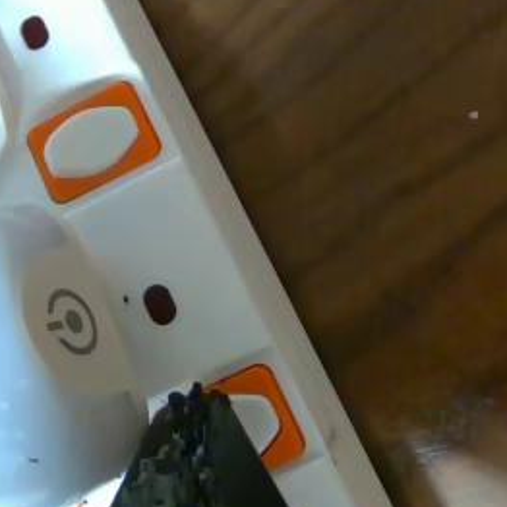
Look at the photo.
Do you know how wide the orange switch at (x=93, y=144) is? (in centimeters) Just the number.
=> 2.1
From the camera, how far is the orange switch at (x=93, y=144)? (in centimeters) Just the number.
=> 11.1
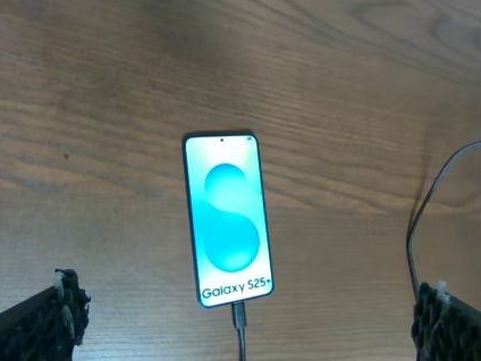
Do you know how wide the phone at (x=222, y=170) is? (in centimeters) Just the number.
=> 7.3
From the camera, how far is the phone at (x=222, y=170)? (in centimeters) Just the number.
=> 34.7
